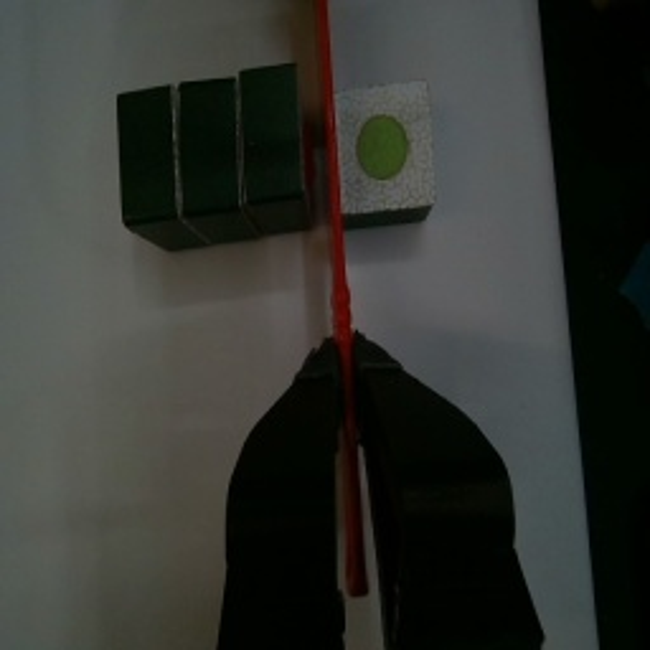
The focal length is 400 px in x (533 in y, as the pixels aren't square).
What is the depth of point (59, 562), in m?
0.166
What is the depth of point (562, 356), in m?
0.158
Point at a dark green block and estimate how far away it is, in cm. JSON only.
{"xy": [272, 120], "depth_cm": 13.1}
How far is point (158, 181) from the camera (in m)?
0.132
